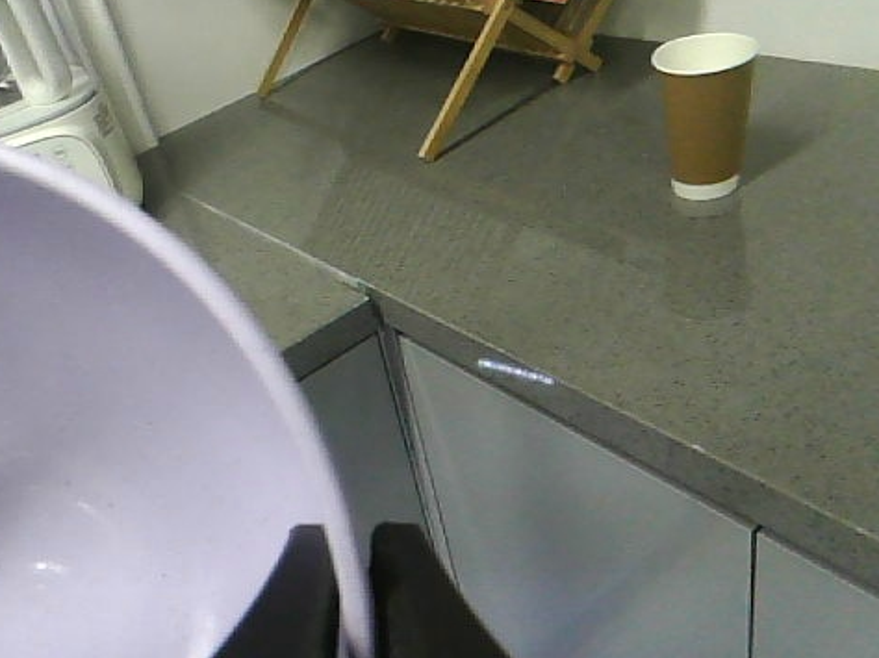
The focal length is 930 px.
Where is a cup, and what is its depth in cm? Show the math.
Position in the image: (707, 67)
Endpoints: (704, 34), (704, 199)
Size in the image = 199 - 34 = 165 px
Real size ≈ 14.5 cm
Distance from the camera = focal length × real size / size in the image = 930 × 14.5 / 165 = 81.7 cm
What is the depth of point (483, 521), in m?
0.958
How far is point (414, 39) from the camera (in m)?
1.456
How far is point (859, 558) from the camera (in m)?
0.555
